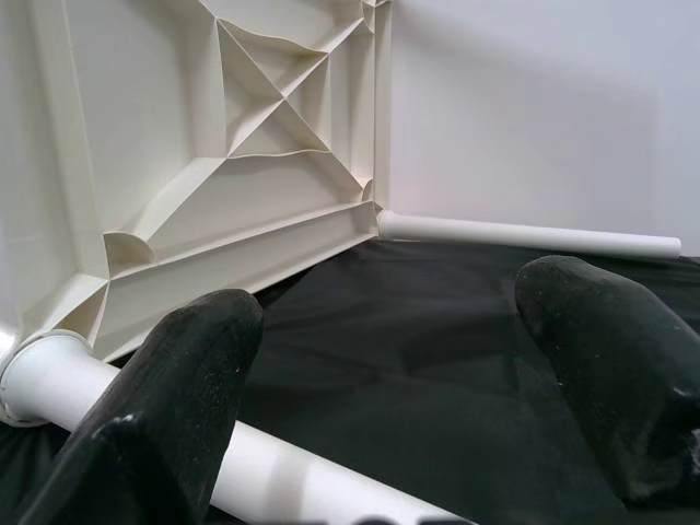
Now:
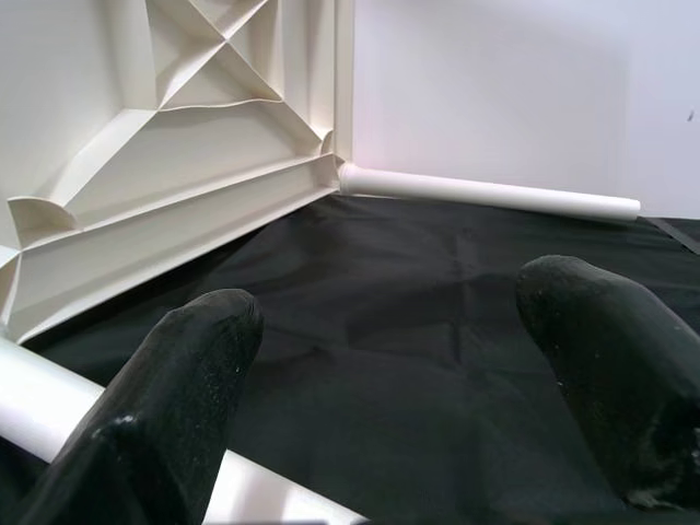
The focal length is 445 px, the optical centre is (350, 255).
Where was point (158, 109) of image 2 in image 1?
[226, 157]
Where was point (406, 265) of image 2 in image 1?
[450, 303]
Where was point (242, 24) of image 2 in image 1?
[297, 85]
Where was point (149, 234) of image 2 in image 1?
[213, 270]
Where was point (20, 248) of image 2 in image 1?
[108, 278]
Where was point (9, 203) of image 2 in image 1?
[104, 237]
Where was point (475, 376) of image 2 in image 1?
[533, 404]
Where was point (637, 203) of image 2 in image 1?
[676, 242]
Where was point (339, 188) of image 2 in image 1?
[378, 234]
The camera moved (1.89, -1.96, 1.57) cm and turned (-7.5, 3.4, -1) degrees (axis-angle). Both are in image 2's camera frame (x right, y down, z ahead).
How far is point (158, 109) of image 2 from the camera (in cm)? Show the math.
In image 1: (226, 157)
Lens distortion: small
With the camera's turn undone = (226, 157) rotated by (7.5, -3.4, 1) degrees = (194, 89)
Shift in x = 194 - 158 = 36 px
Pixels from centre = 194 - 350 = -156 px
Depth = (focal length * move right - pixels from centre * move ahead) / shift = (445 * 1.89 - (-156) * 1.57) / 36 = (841.05 - (-244.92)) / 36 = 1085.97 / 36 = 30.2 cm
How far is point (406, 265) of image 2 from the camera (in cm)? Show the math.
In image 1: (450, 303)
Lens distortion: small
With the camera's turn undone = (450, 303) rotated by (7.5, -3.4, 1) degrees = (422, 246)
Shift in y = 246 - 265 = -19 px
Pixels from centre = 246 - 255 = -9 px
Depth = (focal length * move down - pixels from centre * move ahead) / shift = (445 * (-1.96) - (-9) * 1.57) / (-19) = (-872.2 - (-14.13)) / (-19) = -858.07 / (-19) = 45.2 cm
